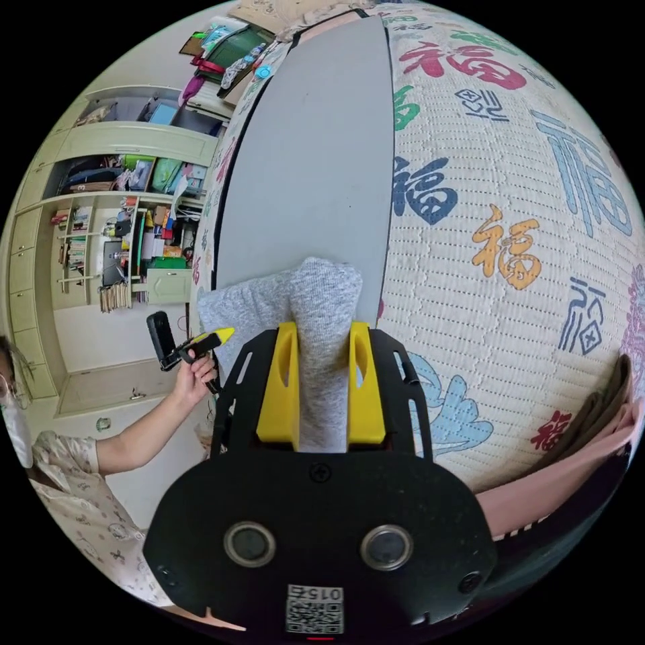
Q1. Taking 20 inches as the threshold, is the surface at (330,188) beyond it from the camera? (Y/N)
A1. N

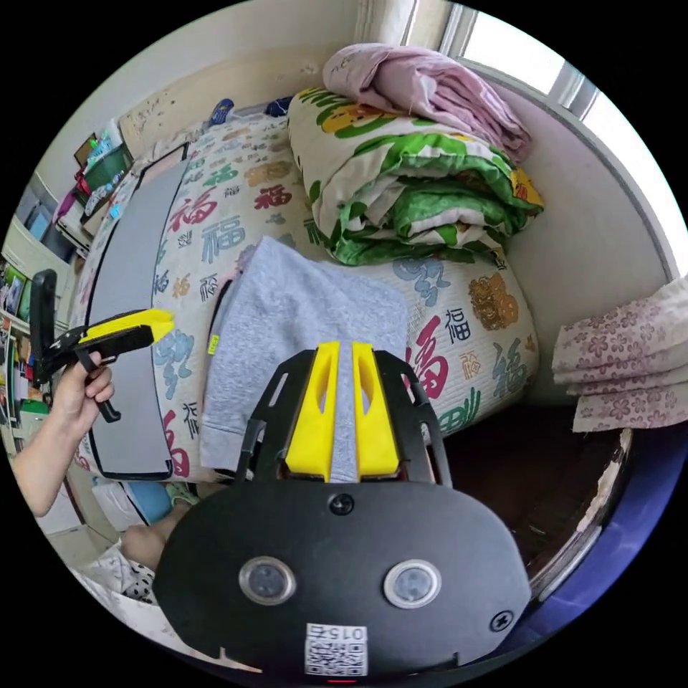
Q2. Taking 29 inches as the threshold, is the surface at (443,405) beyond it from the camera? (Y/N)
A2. N

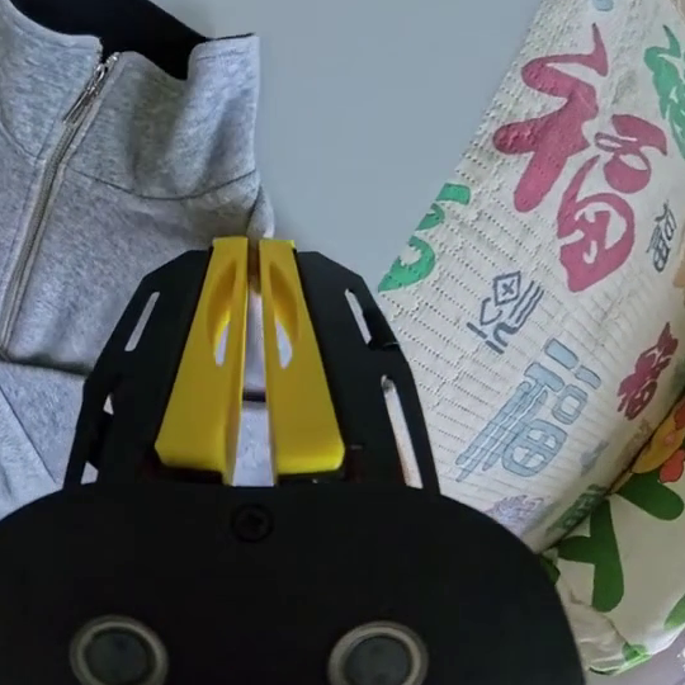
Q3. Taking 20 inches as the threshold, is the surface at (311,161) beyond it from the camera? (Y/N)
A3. N

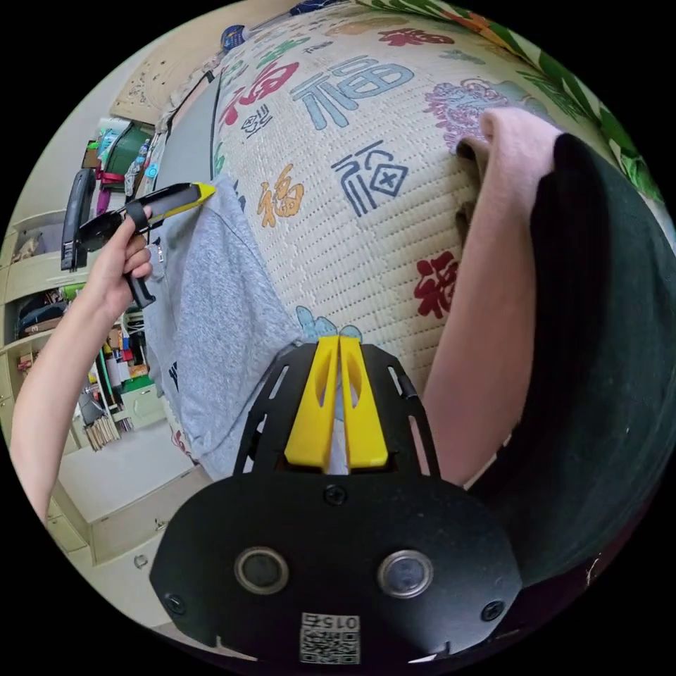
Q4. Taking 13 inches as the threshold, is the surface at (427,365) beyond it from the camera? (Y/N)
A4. N

